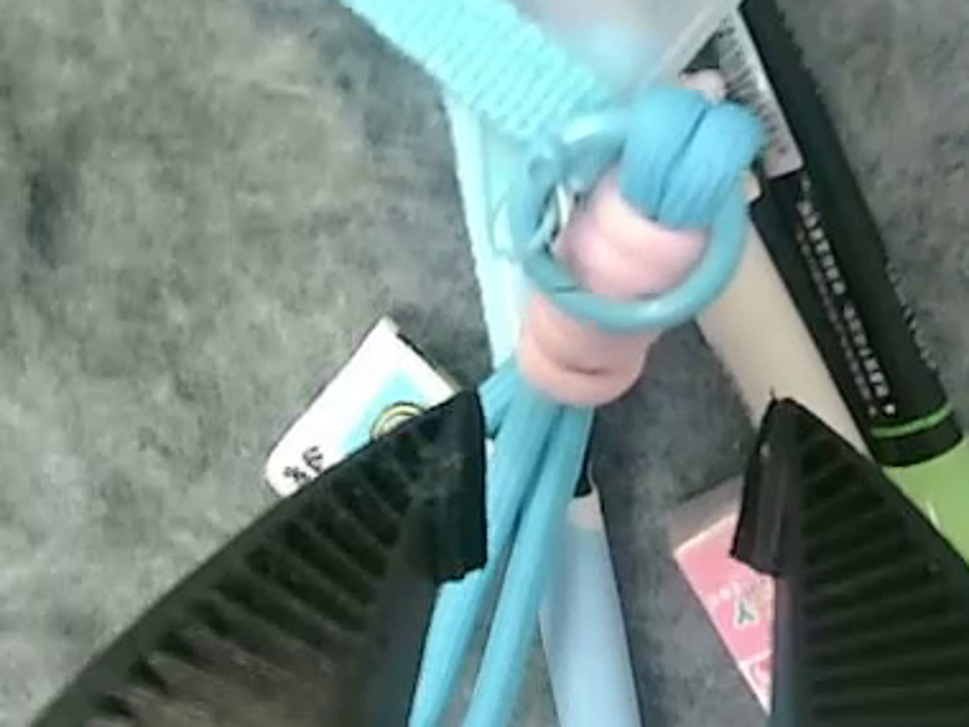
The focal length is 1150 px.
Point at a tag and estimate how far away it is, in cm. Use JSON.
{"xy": [388, 381], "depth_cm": 15.4}
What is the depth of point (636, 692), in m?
0.16
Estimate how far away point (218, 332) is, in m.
0.16
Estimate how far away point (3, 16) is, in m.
0.15
